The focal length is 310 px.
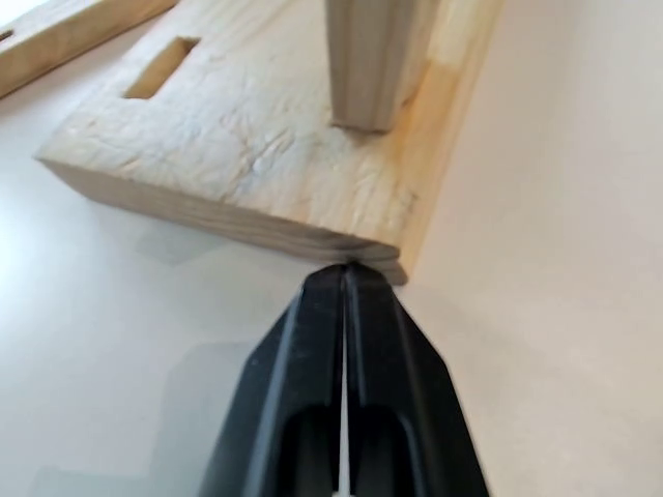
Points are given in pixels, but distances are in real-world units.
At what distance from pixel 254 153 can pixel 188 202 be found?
0.024 m

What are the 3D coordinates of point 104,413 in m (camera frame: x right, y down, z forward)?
(-0.068, 0.044, 0.092)

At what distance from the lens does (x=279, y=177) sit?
8.5cm

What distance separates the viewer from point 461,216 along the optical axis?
0.320ft

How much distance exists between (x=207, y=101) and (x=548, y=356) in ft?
0.413

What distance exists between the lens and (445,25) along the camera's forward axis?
105 millimetres

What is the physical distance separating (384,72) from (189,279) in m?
0.083

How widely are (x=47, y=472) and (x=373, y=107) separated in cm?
13.5

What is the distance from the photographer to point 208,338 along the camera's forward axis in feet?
0.314

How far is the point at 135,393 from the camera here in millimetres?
93

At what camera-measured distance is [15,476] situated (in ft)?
0.286

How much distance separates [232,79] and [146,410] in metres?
0.107

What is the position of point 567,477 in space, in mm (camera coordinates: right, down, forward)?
(54, 51, 73)

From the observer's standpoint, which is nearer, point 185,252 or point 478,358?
point 478,358

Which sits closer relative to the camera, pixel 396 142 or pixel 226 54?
pixel 396 142

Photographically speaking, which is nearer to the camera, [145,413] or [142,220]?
[145,413]

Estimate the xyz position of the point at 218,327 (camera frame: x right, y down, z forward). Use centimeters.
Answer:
(-3.6, 2.0, 9.6)

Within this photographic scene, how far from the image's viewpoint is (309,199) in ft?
0.267

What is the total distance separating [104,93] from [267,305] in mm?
98

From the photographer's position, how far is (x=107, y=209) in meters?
0.123

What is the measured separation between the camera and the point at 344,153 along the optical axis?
0.086 m
